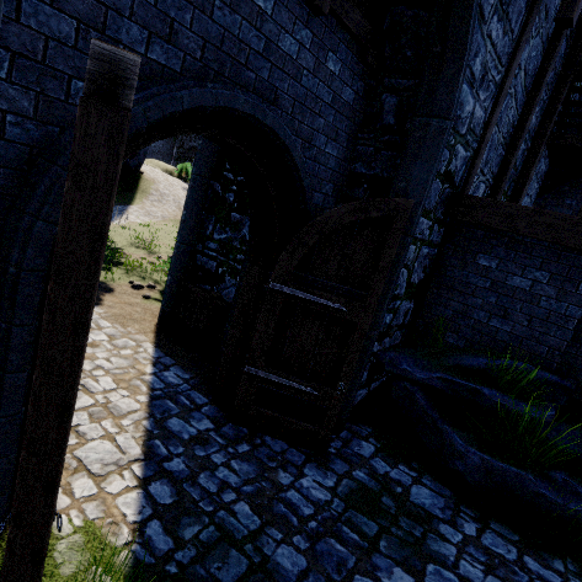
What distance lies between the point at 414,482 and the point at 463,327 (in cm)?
311

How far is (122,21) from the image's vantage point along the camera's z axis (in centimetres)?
265

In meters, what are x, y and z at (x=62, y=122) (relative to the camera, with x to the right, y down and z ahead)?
(-1.57, -1.16, 2.58)

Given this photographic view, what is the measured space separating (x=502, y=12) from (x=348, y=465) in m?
6.63

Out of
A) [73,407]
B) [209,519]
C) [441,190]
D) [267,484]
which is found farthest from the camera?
[441,190]

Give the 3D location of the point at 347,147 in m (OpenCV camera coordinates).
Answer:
(0.78, -2.03, 5.56)

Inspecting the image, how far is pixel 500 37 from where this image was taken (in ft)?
19.6

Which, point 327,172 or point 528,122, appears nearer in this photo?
point 327,172

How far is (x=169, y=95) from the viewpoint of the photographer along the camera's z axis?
113 inches

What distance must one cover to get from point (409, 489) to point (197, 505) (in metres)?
2.71

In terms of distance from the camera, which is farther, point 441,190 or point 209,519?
point 441,190

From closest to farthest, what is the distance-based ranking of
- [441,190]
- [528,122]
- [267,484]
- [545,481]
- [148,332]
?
[267,484] < [545,481] < [441,190] < [148,332] < [528,122]

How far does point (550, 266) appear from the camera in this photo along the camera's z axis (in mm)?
6578

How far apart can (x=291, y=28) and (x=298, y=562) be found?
17.0 feet

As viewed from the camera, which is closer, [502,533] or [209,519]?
[209,519]

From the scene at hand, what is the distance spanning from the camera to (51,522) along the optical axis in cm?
211

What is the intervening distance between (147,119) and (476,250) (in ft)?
20.2

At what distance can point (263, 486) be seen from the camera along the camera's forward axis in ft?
14.9

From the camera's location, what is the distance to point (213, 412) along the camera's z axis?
5617mm

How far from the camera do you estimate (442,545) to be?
4359mm

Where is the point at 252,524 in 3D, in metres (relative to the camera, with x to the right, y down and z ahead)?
(-0.39, 2.34, 3.97)

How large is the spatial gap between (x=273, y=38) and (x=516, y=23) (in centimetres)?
478

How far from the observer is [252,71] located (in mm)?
3740
